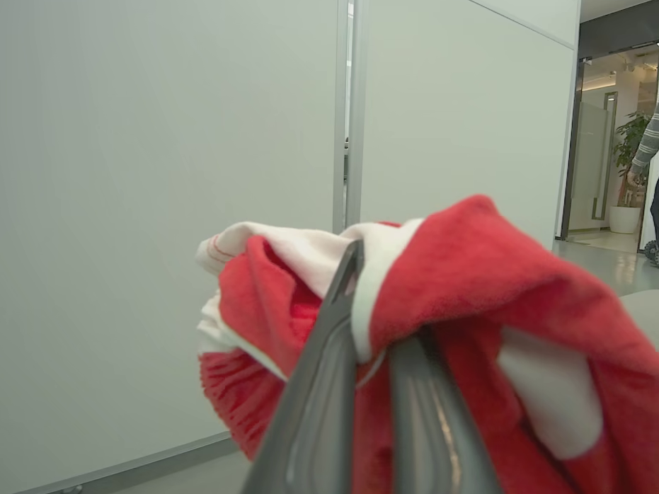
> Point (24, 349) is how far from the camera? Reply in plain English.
Looking through the camera, point (24, 349) is about 64cm away.
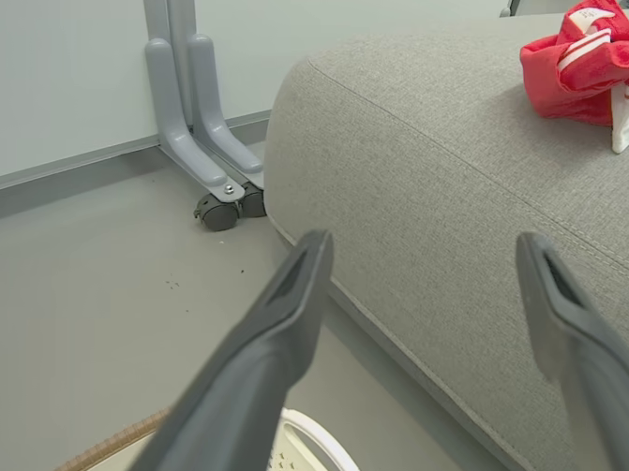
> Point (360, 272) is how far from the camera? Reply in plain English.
Looking through the camera, point (360, 272) is about 49cm away.
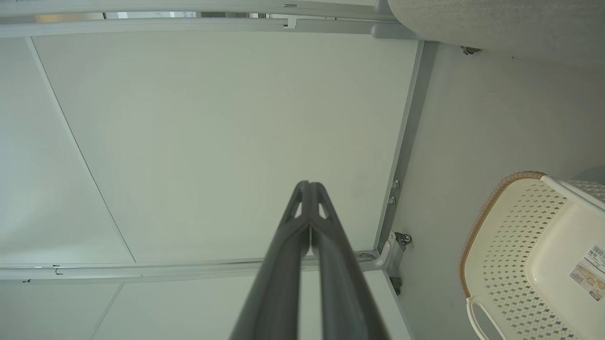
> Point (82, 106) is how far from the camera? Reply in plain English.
Looking through the camera, point (82, 106) is about 73cm away.
